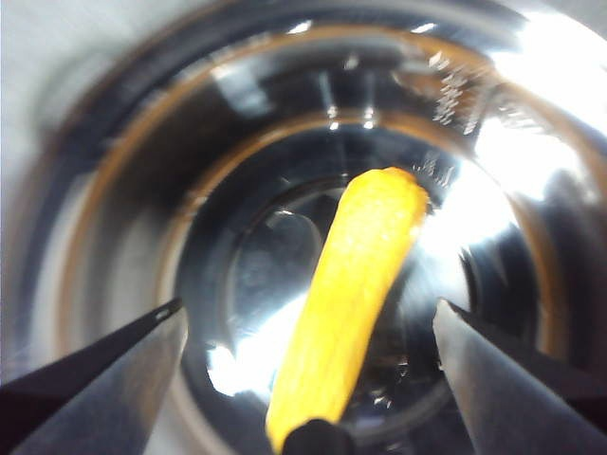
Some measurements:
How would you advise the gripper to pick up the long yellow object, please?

Close the fingers gently across its narrow sides and lift it straight up.

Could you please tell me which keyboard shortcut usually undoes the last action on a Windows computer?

Ctrl+Z

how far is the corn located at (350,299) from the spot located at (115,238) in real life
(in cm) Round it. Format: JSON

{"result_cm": 10}

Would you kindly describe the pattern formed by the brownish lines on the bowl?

The brownish lines form rings, one inside another, around the bowl.

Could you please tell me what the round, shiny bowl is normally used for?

It is normally used for holding or serving food.

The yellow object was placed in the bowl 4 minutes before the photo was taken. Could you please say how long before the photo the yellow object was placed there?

4 minutes

